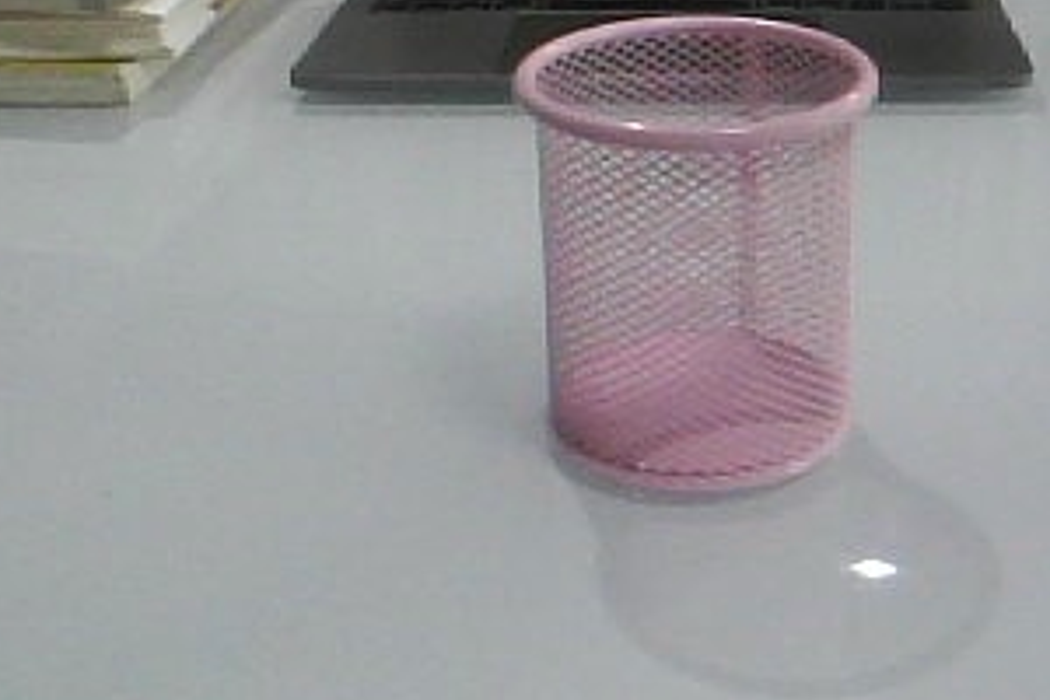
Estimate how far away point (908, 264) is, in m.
0.565
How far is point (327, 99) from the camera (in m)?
0.697
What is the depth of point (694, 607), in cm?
39.4
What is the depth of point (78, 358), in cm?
50.7
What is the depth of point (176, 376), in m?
0.495
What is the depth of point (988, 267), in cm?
56.1
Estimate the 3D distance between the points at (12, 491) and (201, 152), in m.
0.239
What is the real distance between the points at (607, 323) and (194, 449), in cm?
12.4
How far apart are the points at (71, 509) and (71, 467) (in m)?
0.021
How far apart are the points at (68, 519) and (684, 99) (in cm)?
19.1
